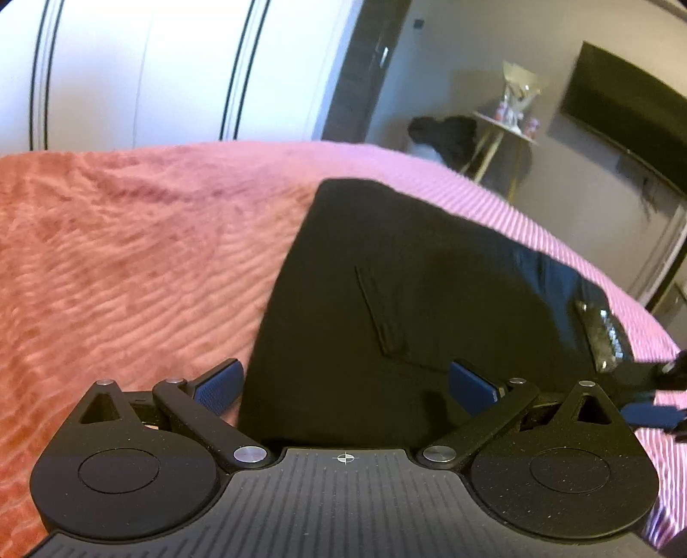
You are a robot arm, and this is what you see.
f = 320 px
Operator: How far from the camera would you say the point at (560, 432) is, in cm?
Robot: The camera is 6.0 cm from the point at (560, 432).
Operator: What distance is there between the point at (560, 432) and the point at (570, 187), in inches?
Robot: About 79.5 in.
